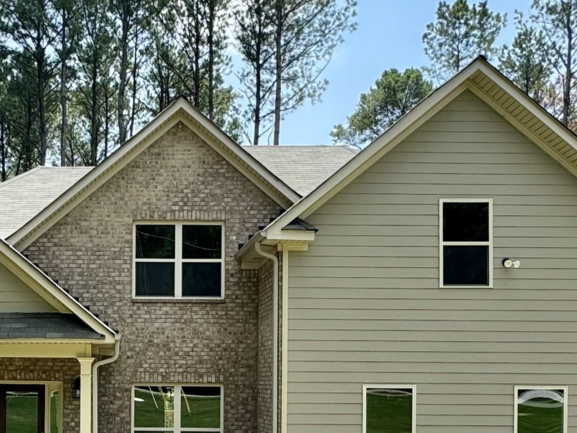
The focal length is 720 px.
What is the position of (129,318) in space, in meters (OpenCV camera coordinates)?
(-2.94, 1.86, 12.87)

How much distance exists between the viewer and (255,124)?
94.8 ft

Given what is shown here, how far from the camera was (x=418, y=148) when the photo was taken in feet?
40.3

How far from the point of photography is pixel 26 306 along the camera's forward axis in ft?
37.4

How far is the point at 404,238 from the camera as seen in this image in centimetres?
1207

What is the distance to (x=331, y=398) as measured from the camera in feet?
37.5

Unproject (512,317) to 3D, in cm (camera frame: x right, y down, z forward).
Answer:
(351, 167, 1217)

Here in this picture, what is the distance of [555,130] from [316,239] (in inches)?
157

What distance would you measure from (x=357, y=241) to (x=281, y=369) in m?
2.39

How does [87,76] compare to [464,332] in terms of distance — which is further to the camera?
[87,76]

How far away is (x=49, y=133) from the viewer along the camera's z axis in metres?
31.0

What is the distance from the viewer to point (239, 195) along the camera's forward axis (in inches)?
537

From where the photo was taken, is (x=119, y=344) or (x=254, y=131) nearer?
(x=119, y=344)

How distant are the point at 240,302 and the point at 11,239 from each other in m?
4.38

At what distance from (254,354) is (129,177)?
4031 mm

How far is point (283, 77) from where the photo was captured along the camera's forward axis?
92.9ft

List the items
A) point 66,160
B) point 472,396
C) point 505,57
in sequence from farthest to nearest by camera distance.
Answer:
1. point 505,57
2. point 66,160
3. point 472,396

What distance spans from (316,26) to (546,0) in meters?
10.6

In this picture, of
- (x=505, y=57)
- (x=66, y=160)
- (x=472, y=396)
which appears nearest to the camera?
(x=472, y=396)

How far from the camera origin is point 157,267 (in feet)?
43.2

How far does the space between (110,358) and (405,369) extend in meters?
4.75

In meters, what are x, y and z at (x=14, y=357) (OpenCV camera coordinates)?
(-4.67, 2.38, 11.55)
